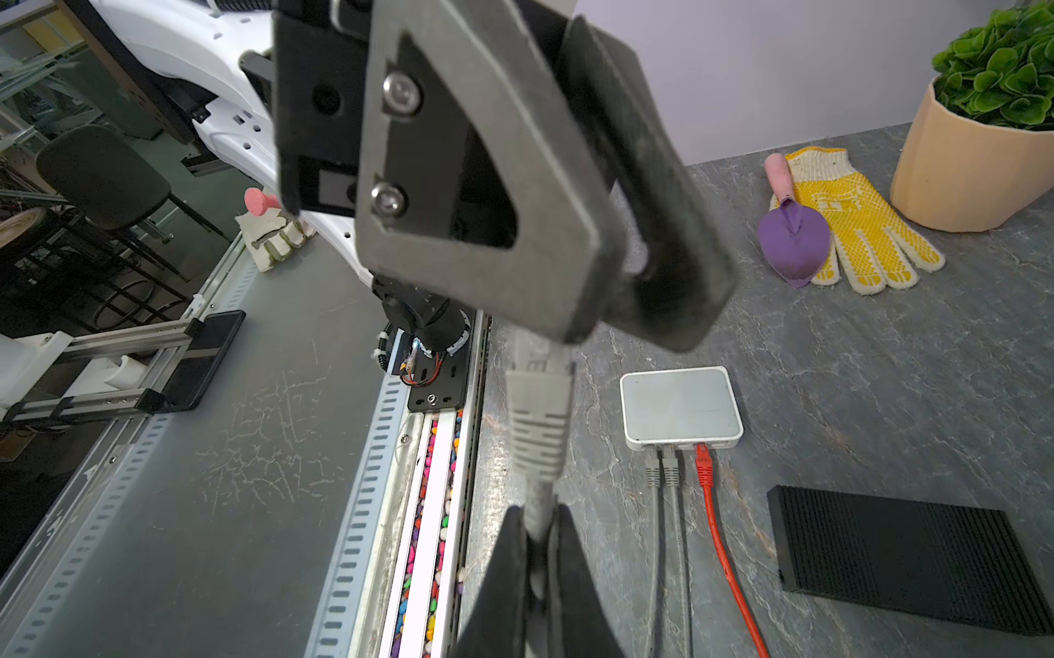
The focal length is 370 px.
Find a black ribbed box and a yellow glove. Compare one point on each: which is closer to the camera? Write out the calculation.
Black ribbed box: at (909, 556), depth ≈ 25.7 cm
Yellow glove: at (873, 236), depth ≈ 42.8 cm
Comparison: 25.7 < 42.8
Answer: black ribbed box
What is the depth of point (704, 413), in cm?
34.6
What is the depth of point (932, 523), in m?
0.264
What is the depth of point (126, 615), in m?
0.389
